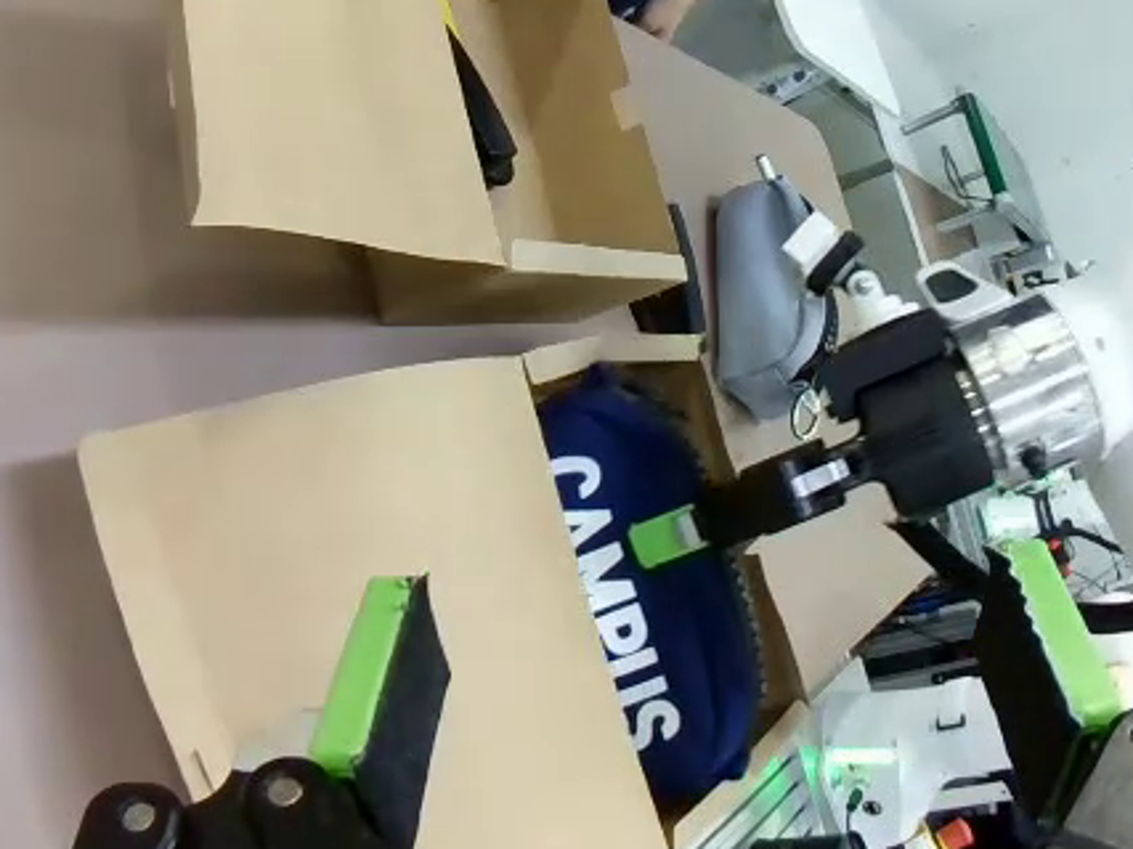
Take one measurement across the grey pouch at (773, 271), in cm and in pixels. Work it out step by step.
Actual span: about 21.0 cm
Opposite edges: (773, 179), (773, 417)
Apparent span = 417 - 179 = 238 px
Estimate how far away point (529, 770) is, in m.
0.35
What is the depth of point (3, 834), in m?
0.24
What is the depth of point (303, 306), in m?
0.43
